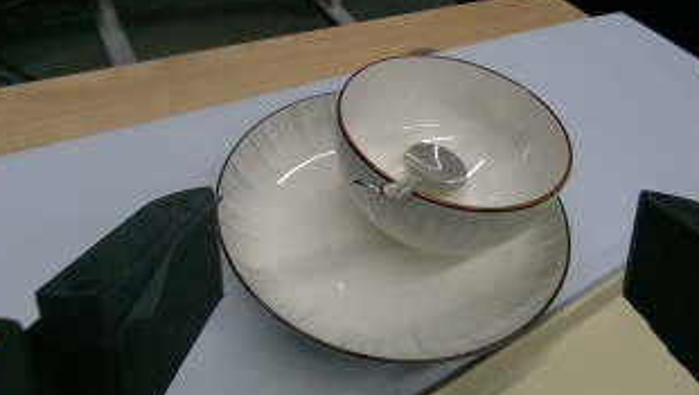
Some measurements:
Q: What's the distance to the plate @ (328,267) from the camera position, in centimeters? Digits only.
A: 24.9
Q: Determine whether the point at (598,143) is positioned farther from the camera than the point at (567,312).
A: yes
Q: Verify: the point at (174,116) has smaller depth from the camera than the point at (330,177).
A: no
